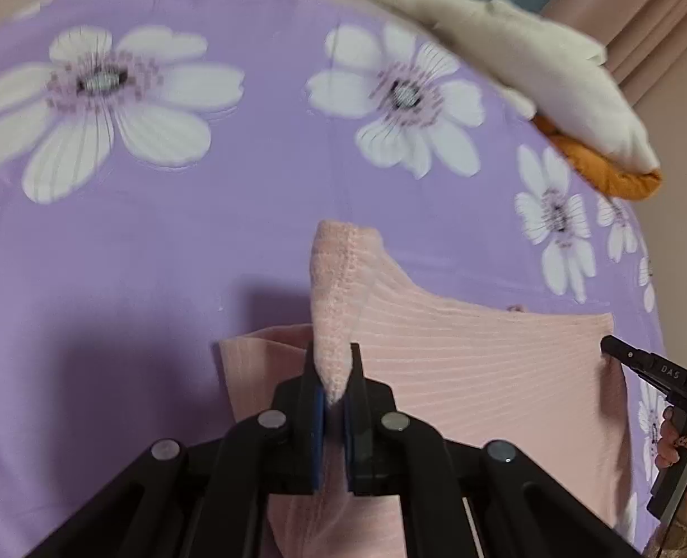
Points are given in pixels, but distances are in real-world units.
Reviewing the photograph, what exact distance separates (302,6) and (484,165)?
299 millimetres

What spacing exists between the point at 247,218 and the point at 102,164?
0.104 m

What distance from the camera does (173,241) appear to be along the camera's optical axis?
174 mm

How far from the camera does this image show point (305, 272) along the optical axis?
8.23 inches

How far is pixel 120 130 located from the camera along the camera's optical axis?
0.185m

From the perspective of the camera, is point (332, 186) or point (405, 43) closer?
point (332, 186)

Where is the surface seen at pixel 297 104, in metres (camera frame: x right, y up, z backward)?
(-0.043, 0.165, -0.293)

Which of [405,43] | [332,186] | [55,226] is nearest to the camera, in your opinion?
[55,226]

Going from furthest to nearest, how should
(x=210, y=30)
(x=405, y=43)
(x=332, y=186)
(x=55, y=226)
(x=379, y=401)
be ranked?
(x=405, y=43) → (x=210, y=30) → (x=332, y=186) → (x=55, y=226) → (x=379, y=401)

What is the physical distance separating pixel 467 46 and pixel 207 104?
1.717 feet

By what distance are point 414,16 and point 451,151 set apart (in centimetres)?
39.9

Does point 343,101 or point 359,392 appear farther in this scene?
point 343,101

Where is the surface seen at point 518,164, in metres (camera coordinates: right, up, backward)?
(0.242, 0.156, -0.411)

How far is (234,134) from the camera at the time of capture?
0.236m

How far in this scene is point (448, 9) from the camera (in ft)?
1.527

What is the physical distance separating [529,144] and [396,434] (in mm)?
511

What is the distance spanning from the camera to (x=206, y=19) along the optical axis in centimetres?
28.5

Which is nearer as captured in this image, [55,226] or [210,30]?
[55,226]

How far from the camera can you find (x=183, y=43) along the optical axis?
10.35 inches

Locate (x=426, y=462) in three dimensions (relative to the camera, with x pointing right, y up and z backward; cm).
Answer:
(1.8, -3.9, -6.4)

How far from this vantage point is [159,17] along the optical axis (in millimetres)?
259

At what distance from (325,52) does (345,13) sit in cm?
7.3

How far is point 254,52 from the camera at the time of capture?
29.8 centimetres
